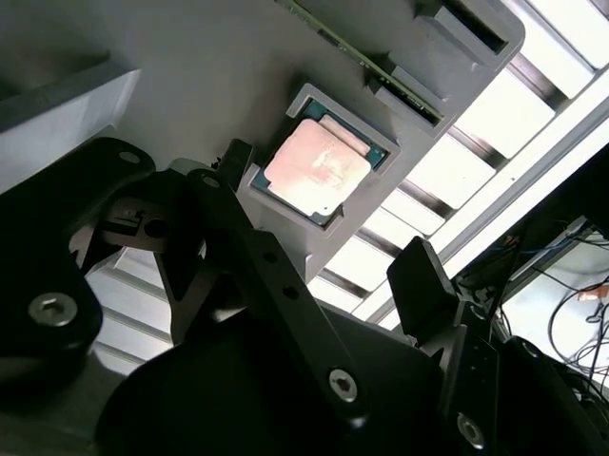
Q: Compared with the surface at (328, 225), is the surface at (239, 370) closer to the camera? Answer yes or no.
A: yes
Q: What is the depth value of the surface at (66, 178)? Answer in a sentence.
A: The range from the camera to the surface at (66, 178) is 82mm.
Q: Which is more close to camera, the surface at (381, 286) or the surface at (186, 305)? Answer in a sentence.
A: Of the surface at (381, 286) and the surface at (186, 305), the shallower in depth is the surface at (186, 305).
Q: Which is nearer to the camera, would you say: the surface at (540, 213) or the surface at (311, 252)? Answer in a sentence.
A: Of the surface at (540, 213) and the surface at (311, 252), the shallower in depth is the surface at (311, 252).
Q: distance from the surface at (66, 178) to the surface at (381, 286)? Answer in a sentence.
A: The actual distance between the surface at (66, 178) and the surface at (381, 286) is close to 213mm.
